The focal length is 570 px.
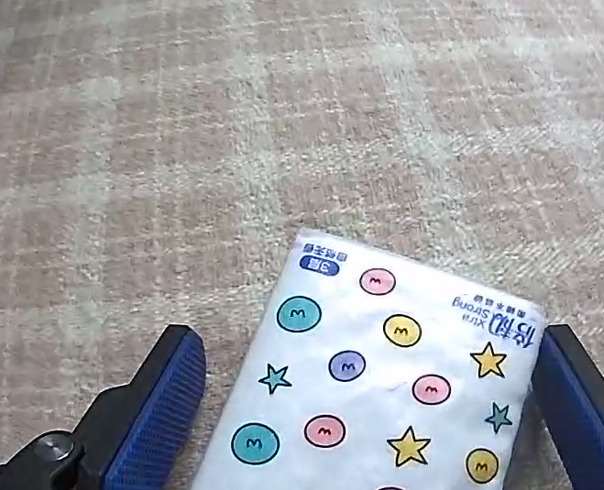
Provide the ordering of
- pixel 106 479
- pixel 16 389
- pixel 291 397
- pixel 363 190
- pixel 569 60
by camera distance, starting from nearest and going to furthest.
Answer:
pixel 106 479, pixel 291 397, pixel 16 389, pixel 363 190, pixel 569 60

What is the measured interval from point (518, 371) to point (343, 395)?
3.3cm

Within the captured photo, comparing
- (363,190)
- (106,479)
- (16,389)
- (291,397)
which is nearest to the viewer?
(106,479)

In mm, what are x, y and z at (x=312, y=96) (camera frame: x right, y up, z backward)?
(3, 45, -167)

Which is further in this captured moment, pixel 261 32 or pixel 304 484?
pixel 261 32

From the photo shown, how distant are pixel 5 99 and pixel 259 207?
103mm

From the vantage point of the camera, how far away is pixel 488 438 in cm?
9.1

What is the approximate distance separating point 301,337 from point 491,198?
75 mm

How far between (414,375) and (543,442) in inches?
1.79

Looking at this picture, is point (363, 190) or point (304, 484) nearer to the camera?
point (304, 484)

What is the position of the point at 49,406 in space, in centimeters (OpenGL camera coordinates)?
(-6.2, -4.0, -12.3)

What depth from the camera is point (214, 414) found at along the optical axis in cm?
12.3

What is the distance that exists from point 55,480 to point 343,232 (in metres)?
0.09

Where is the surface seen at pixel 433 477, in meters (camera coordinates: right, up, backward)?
(0.021, -0.039, -0.087)

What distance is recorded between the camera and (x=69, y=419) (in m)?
0.12

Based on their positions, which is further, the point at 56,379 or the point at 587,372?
the point at 56,379

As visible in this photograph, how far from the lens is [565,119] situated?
0.525 ft

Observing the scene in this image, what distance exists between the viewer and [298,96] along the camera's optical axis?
16.7cm

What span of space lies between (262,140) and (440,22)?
8.0 centimetres

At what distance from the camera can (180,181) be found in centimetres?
15.3

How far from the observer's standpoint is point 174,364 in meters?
0.10

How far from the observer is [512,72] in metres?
0.17

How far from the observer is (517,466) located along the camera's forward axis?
113 mm
